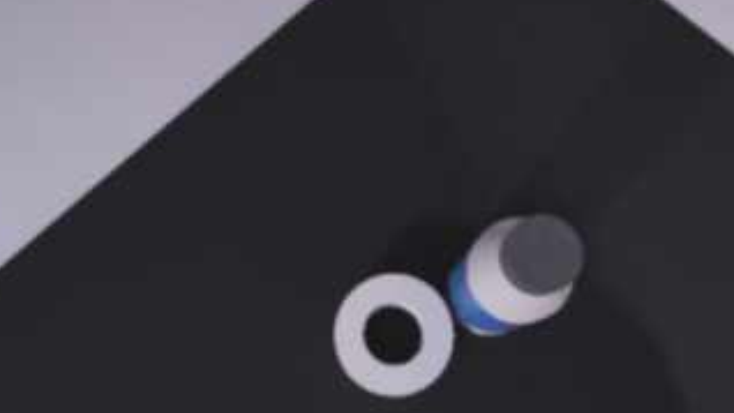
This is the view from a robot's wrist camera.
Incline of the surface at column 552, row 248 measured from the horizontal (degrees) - 0°
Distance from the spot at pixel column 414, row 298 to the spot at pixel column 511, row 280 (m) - 0.092 meters
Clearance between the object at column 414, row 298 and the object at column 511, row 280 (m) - 0.005 meters
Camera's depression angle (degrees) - 75°
